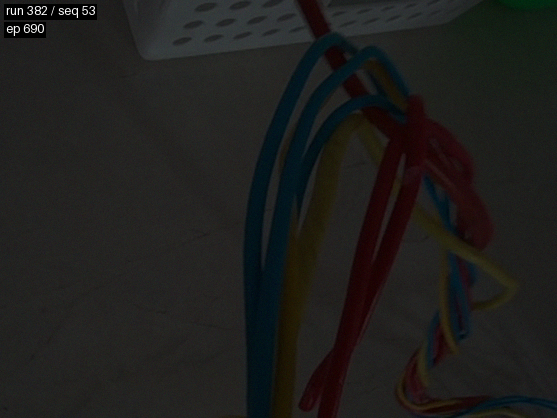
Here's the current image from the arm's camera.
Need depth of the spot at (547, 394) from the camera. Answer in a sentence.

The depth is 12.7 in.

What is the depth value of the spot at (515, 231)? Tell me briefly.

Maybe 13.3 in.

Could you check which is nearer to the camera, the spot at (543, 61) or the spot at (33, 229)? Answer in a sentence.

It looks like the spot at (33, 229) is nearer.

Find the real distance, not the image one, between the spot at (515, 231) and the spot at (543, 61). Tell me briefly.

Roughly 4.8 in.

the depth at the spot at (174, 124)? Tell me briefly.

10.2 in.

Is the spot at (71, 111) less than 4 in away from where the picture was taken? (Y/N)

N.

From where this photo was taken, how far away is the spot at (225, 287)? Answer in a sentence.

It's about 10.0 in away.

